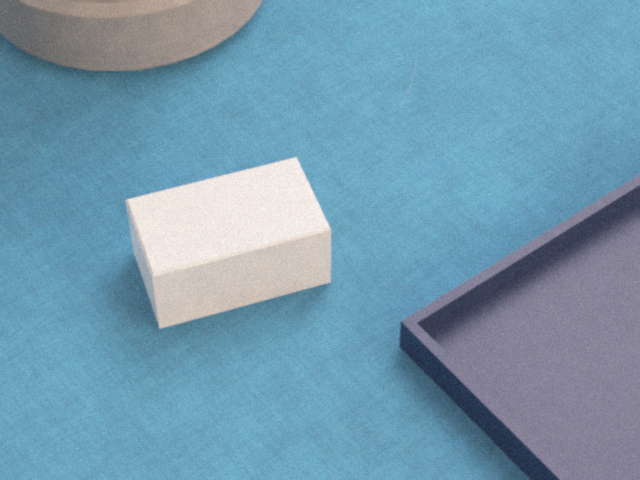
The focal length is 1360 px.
distance camera the block at <229, 241>
Report lengths in centimetres. No need to be exact.
Around 45cm
Order point <7, 15> and point <615, 421> by distance to the camera: which is closest?
Point <615, 421>
what's the real distance the block at <229, 241> to point <106, 348>
Report lengths in centimetres. No need to be exact.
Around 6cm
